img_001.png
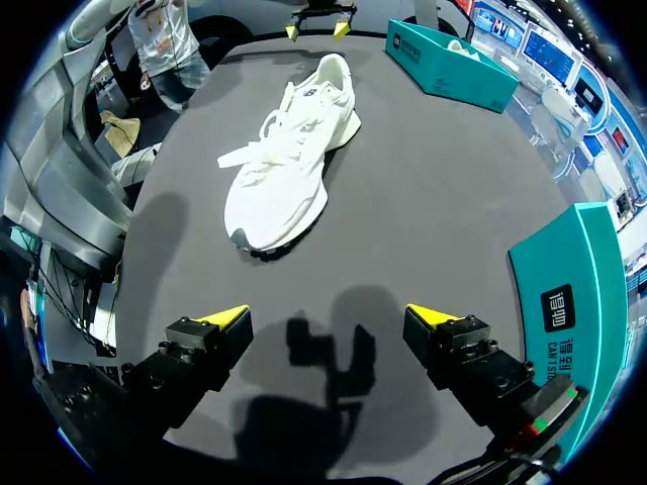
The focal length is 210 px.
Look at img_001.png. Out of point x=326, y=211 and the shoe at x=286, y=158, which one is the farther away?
point x=326, y=211

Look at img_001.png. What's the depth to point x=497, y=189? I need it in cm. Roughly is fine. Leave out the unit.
29

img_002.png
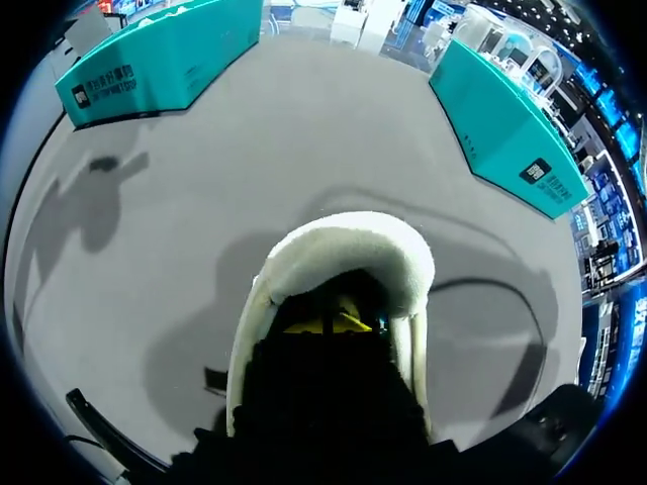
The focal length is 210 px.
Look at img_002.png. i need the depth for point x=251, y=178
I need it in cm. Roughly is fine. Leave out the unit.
18

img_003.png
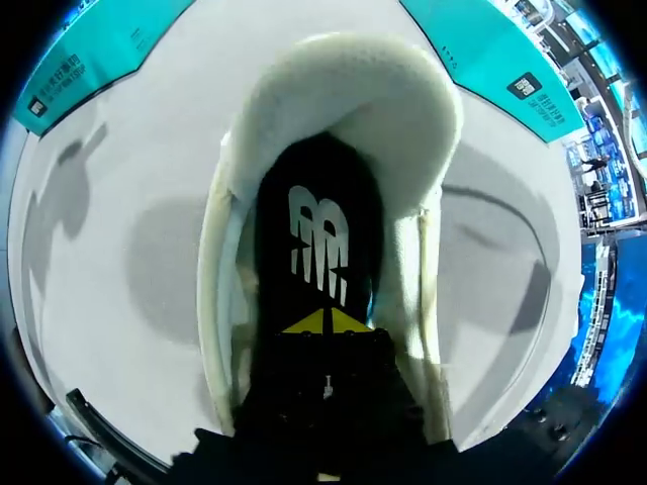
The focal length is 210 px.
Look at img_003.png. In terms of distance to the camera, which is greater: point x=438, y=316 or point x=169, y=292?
point x=438, y=316

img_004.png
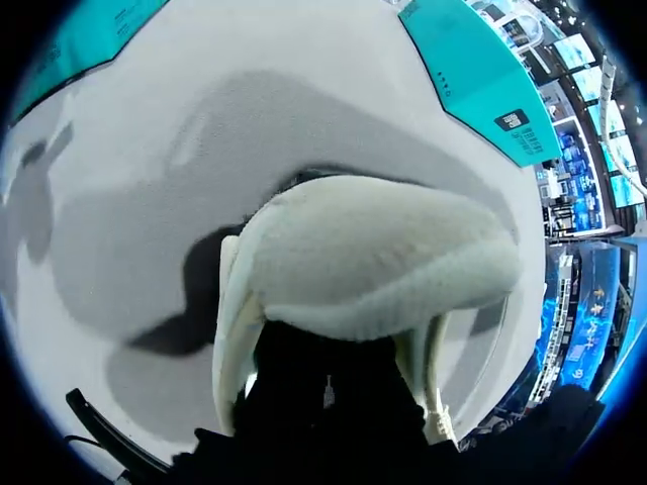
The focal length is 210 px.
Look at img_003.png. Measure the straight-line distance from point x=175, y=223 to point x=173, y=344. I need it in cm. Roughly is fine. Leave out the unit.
9

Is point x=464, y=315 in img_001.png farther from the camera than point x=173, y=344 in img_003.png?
yes

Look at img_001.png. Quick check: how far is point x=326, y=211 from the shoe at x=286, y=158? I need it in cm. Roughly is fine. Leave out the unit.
8

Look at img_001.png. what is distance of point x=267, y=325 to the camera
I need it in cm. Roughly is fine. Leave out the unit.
21

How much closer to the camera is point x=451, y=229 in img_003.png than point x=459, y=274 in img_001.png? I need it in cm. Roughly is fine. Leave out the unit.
6

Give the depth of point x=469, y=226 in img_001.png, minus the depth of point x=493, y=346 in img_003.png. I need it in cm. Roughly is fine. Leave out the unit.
9

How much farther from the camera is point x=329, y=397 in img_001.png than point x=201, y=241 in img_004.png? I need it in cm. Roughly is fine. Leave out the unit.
6

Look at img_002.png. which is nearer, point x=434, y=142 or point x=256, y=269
point x=256, y=269

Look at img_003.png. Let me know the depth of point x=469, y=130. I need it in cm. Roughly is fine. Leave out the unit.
19

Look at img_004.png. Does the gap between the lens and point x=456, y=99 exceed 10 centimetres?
yes

